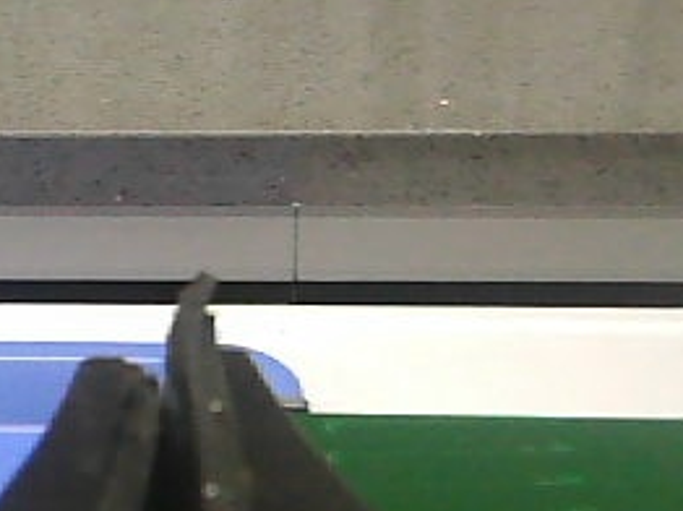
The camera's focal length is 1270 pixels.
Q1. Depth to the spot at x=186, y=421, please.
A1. around 10.4 cm

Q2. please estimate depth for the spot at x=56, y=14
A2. around 71.2 cm

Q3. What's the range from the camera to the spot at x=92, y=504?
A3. around 8.8 cm

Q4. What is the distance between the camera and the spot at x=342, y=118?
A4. around 60.3 cm

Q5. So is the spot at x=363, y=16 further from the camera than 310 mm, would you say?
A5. yes

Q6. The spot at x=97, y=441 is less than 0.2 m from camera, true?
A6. yes

